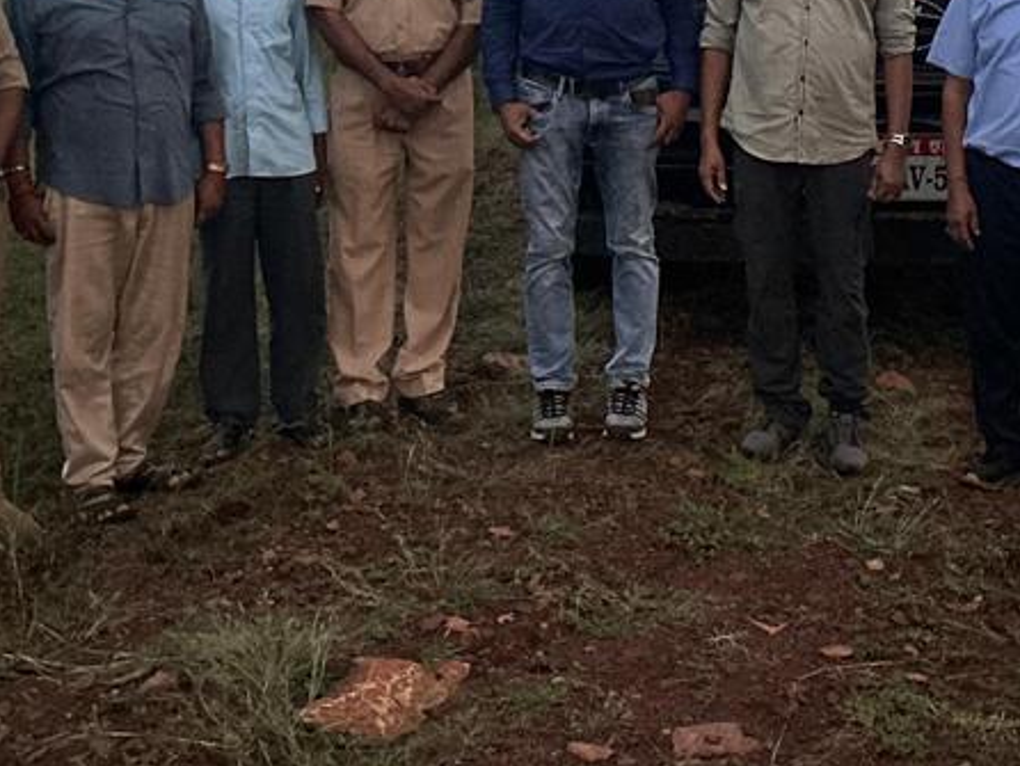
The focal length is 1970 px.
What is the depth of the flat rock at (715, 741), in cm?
356.2
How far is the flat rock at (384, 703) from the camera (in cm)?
371.9
